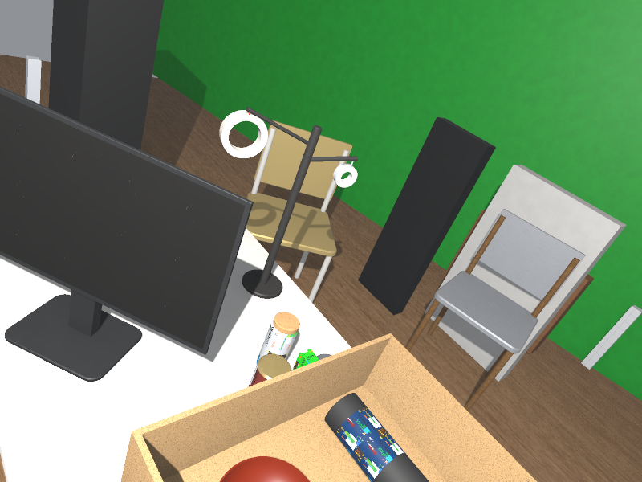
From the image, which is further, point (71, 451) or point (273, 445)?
point (273, 445)

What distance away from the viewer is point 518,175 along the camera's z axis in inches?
90.55

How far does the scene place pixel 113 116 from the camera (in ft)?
5.373

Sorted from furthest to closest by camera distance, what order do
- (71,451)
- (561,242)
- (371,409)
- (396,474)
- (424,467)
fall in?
(561,242)
(371,409)
(424,467)
(396,474)
(71,451)

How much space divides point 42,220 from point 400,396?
833 mm

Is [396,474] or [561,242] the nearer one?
[396,474]

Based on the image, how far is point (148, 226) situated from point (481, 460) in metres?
0.785

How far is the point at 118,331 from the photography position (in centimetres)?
100.2

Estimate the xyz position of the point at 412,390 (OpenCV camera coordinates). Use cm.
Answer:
(20.6, 33.6, 102.0)

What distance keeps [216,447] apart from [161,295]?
0.973 feet

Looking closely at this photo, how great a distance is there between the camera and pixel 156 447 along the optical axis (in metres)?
0.708

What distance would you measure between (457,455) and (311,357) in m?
0.366

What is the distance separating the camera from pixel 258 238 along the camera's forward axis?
6.644ft

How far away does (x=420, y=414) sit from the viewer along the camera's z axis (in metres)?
1.010

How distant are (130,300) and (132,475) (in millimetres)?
320

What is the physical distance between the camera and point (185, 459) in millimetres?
789

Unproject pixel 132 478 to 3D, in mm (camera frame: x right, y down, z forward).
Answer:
(-283, 355, 679)

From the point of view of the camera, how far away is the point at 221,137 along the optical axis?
40.09 inches

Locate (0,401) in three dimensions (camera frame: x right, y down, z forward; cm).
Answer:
(-56.5, 28.2, 80.0)

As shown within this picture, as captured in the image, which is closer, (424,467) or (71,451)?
(71,451)

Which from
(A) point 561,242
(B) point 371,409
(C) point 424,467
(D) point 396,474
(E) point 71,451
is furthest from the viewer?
(A) point 561,242

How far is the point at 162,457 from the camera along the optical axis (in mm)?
737

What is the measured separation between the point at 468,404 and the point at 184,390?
5.346ft
